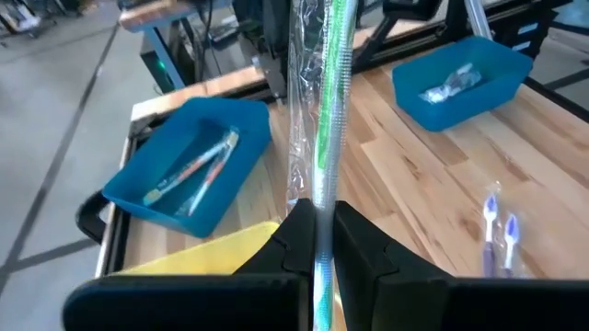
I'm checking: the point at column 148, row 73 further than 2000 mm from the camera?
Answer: Yes
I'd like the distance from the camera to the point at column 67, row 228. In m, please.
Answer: Approx. 1.724 m
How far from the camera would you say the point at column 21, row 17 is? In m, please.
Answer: Approx. 4.327 m
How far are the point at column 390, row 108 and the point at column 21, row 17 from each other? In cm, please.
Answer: Approx. 601.4 cm
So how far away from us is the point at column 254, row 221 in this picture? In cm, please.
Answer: Approx. 44.7 cm
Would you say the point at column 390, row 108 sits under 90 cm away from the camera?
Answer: Yes
